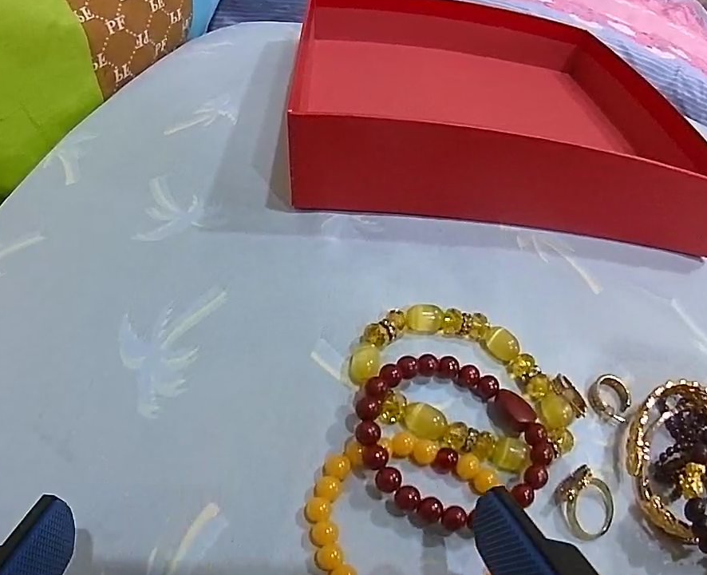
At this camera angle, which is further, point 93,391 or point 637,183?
point 637,183

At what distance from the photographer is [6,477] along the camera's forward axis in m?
0.12

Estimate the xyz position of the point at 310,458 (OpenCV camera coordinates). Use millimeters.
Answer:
(-12, 52, 142)

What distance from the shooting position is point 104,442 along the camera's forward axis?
0.14m

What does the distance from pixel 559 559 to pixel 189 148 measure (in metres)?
0.25

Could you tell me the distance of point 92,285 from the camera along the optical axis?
0.18 metres

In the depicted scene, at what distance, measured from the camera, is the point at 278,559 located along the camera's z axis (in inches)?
4.74

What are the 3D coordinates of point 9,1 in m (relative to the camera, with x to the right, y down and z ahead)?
(-0.187, -0.179, 0.199)

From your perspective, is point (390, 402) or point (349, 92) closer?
point (390, 402)

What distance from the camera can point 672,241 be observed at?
224 millimetres

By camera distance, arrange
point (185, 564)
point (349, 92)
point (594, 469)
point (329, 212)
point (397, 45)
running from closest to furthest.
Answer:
point (185, 564) → point (594, 469) → point (329, 212) → point (349, 92) → point (397, 45)

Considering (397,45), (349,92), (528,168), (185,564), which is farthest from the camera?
(397,45)

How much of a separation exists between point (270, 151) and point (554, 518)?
0.21 meters

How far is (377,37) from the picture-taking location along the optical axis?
0.37m

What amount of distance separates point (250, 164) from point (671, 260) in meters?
0.23

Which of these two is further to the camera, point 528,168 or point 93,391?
point 528,168

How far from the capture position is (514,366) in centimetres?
16.8

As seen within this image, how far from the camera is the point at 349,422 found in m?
0.15

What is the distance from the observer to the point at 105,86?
0.972 feet

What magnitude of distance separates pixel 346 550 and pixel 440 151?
5.95 inches

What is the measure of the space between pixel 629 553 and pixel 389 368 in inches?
4.17

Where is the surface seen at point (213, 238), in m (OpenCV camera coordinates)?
(-0.059, -0.022, 0.202)

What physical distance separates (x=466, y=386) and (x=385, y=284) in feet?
0.17
